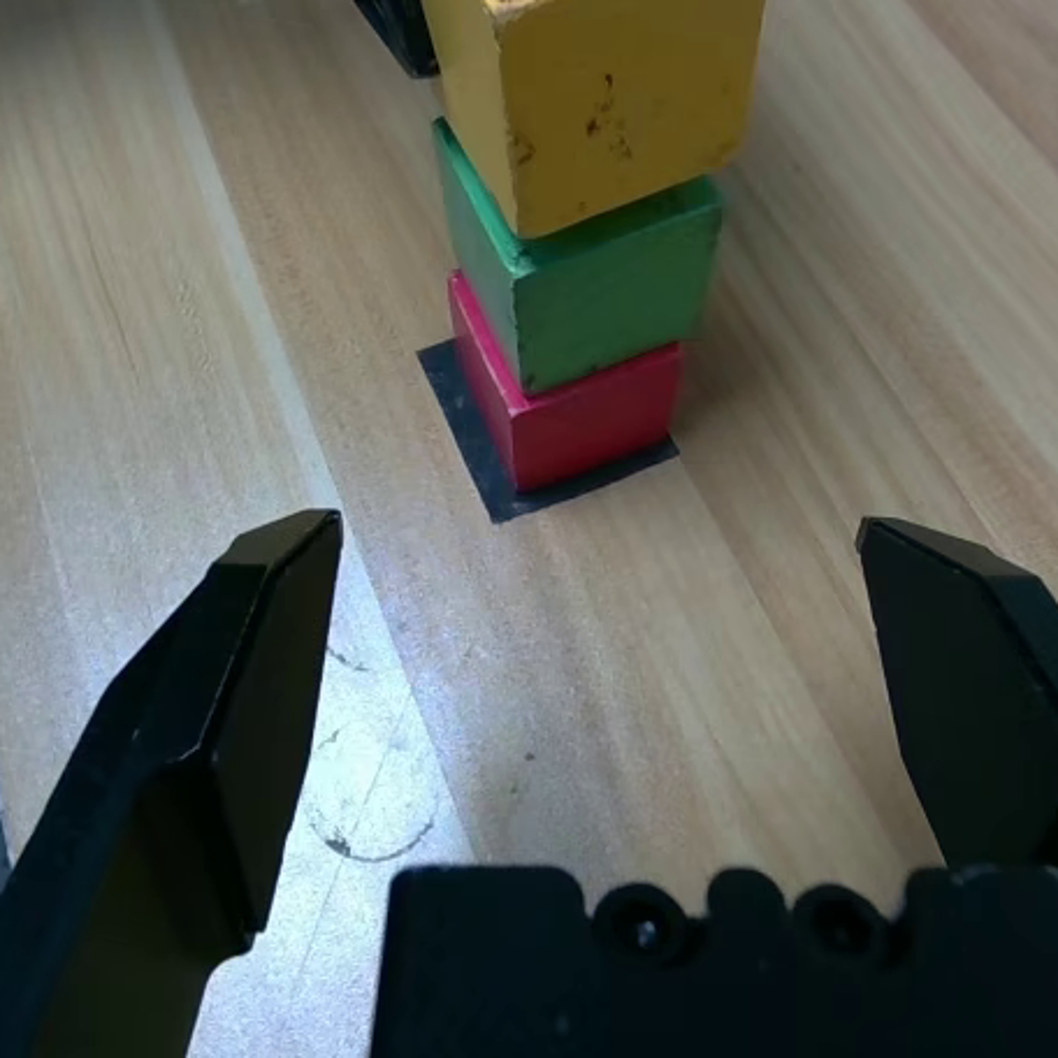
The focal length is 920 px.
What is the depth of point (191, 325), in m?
0.244
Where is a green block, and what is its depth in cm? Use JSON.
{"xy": [583, 272], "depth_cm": 16.1}
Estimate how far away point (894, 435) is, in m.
0.223
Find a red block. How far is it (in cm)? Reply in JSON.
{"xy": [569, 404], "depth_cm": 19.2}
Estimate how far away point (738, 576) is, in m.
0.209
